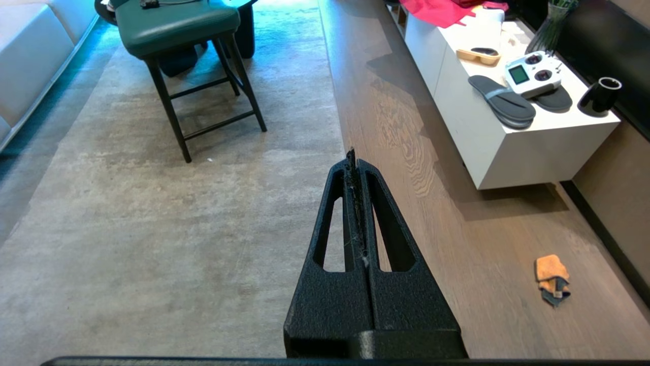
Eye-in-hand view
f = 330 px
What's the z-distance of the cloth located at (551, 273) from the camera?
Approx. 112 cm
Does the surface at (259, 77) appear deeper in the image than the surface at (476, 131)? True or false?
True
Length of the straight line joining the surface at (199, 268) and the cloth located at (551, 273)?
Approx. 126 cm
The surface at (514, 157) from the surface at (476, 131), distance?
Approx. 17 cm
I want to know how far the surface at (581, 35) is from the camera.
Approx. 120 cm
Let me know the depth of the surface at (531, 197).
Approx. 135 cm
